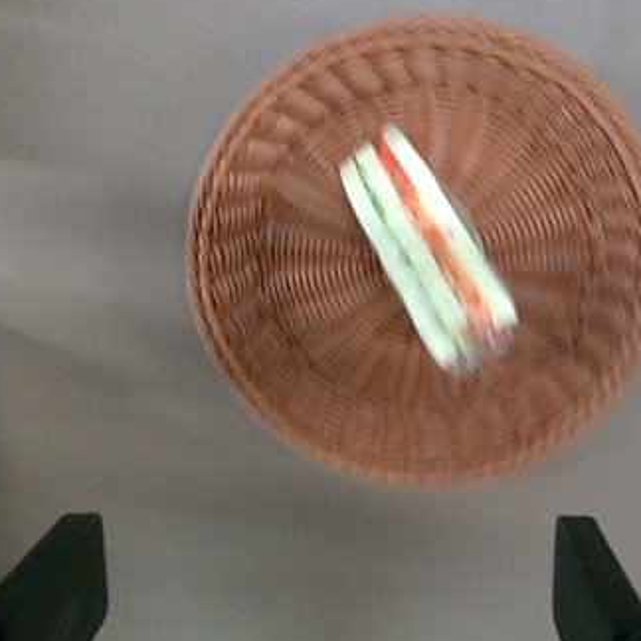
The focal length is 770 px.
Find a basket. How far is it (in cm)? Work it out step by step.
Pixel: (262, 333)
Edges: (263, 83), (597, 417)
Size in pixels = sqrt((597 - 263)^2 + (417 - 83)^2) = 472 px
Actual size ≈ 29.0 cm
Depth = focal length * actual size / size in pixels = 770 * 29.0 / 472 = 47.3 cm
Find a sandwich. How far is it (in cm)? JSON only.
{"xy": [428, 250], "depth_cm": 42.1}
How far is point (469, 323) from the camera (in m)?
0.400
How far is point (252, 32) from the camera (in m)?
0.482
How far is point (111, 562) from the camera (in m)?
0.578
